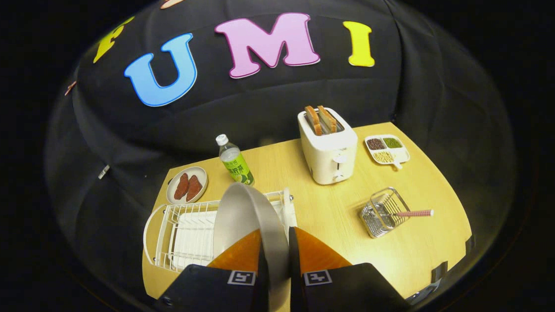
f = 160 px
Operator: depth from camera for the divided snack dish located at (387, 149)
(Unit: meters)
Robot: 0.475 meters
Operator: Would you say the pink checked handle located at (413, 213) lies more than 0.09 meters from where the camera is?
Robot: Yes
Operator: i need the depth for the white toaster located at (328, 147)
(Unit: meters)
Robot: 0.352 meters
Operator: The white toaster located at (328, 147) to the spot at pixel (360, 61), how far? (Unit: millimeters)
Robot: 565 millimeters
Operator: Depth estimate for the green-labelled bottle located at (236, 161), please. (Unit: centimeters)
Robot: 41.8 centimeters
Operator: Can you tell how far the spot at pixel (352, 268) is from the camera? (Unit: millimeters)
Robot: 60 millimeters
